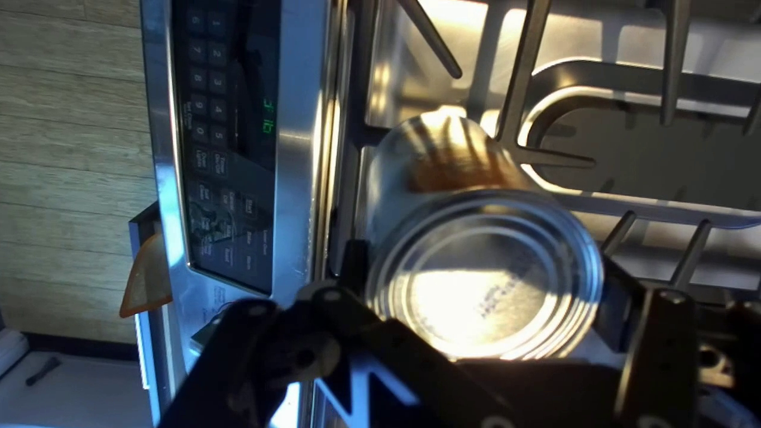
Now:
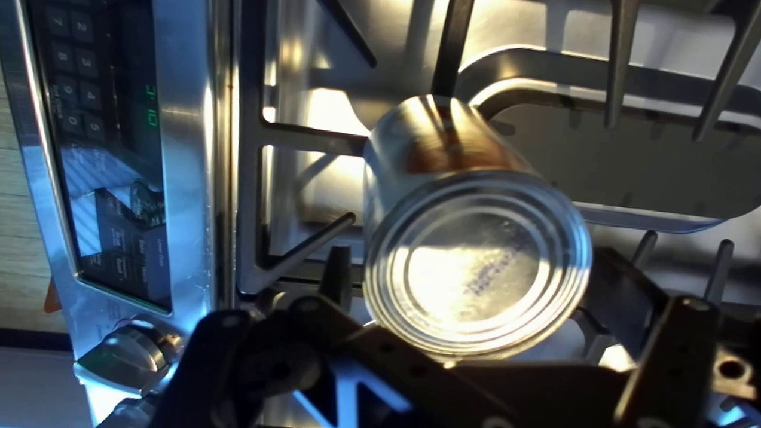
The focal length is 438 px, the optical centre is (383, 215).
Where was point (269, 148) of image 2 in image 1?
[369, 146]
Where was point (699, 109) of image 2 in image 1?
[747, 109]
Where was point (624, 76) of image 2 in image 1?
[678, 81]
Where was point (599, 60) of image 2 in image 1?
[652, 69]
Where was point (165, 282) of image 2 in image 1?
[268, 269]
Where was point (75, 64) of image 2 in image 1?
[207, 84]
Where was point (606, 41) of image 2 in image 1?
[660, 51]
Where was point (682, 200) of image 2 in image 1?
[735, 194]
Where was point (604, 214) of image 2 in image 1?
[656, 210]
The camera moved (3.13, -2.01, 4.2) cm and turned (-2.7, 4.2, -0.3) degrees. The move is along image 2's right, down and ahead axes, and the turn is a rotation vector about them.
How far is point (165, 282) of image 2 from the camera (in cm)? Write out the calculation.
Same point in image 1: (268, 269)
Lens distortion: small
With the camera's turn undone = (268, 269) rotated by (2.7, -4.2, 0.3) degrees = (233, 248)
Parallax in x = 233 - 165 = 68 px
Pixels from centre = 233 - 383 = -150 px
Depth = (focal length * move right - pixels from centre * move ahead) / parallax = (438 * 3.13 - (-150) * 4.2) / 68 = (1370.94 - (-630)) / 68 = 2000.94 / 68 = 29.4 cm
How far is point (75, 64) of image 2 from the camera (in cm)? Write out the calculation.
Same point in image 1: (207, 84)
Lens distortion: small
With the camera's turn undone = (207, 84) rotated by (2.7, -4.2, 0.3) degrees = (166, 55)
Parallax in x = 166 - 75 = 91 px
Pixels from centre = 166 - 383 = -217 px
Depth = (focal length * move right - pixels from centre * move ahead) / parallax = (438 * 3.13 - (-217) * 4.2) / 91 = (1370.94 - (-911.4)) / 91 = 2282.34 / 91 = 25.1 cm
